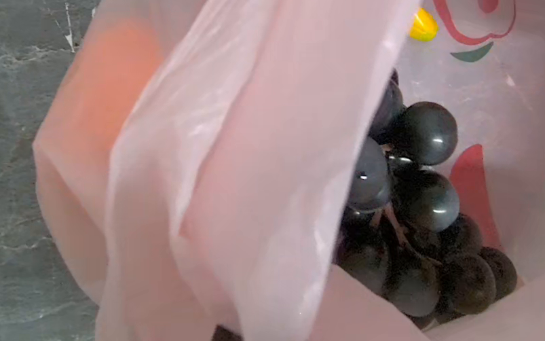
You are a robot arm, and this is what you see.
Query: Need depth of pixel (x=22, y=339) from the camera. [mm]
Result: 155
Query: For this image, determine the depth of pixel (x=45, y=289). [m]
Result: 0.157
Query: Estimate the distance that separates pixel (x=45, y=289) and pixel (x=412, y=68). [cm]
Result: 16.1
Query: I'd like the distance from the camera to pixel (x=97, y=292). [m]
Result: 0.159
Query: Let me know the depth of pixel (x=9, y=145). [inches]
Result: 6.0
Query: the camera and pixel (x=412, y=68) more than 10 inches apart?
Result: No.
